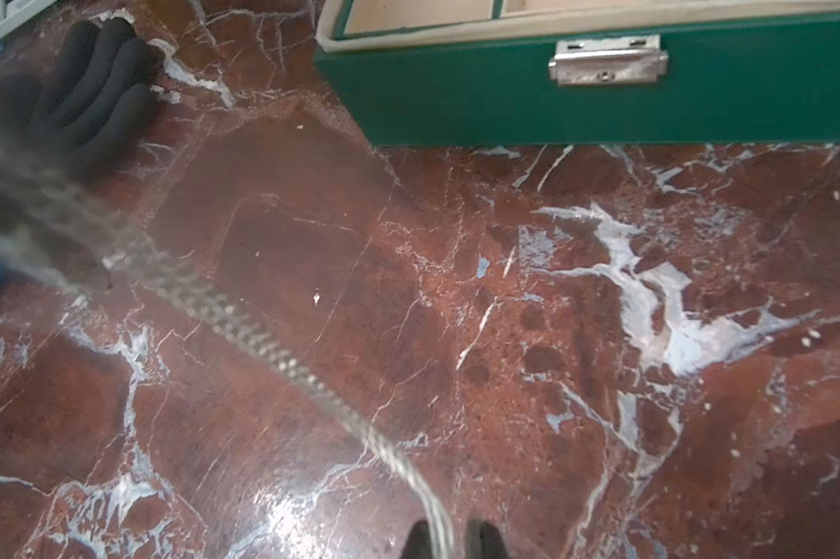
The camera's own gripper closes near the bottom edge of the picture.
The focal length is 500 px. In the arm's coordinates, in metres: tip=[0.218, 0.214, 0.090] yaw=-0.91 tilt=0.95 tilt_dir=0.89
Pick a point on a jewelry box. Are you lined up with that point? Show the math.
Jewelry box: pixel (836, 91)
Going straight down, the gripper lands at: (533, 530)
Offset right in the image ≈ 0.114 m
Offset up in the image ≈ 0.123 m
Image right, in the arm's axes = (cos(yaw), sin(yaw)) = (cos(-0.91), sin(-0.91)) = (0.614, -0.790)
Image up, in the arm's axes = (-sin(yaw), cos(yaw)) = (0.790, 0.614)
Move = offset right * image right + offset up * image up = 0.114 * (0.614, -0.790) + 0.123 * (0.790, 0.614) = (0.167, -0.015) m
New position = tip + move = (0.218, 0.214) + (0.167, -0.015) = (0.385, 0.199) m
Distance to move = sqrt(0.167^2 + (-0.015)^2) = 0.168 m
Lined up (within 0.02 m)? 0.168 >= 0.02, so no
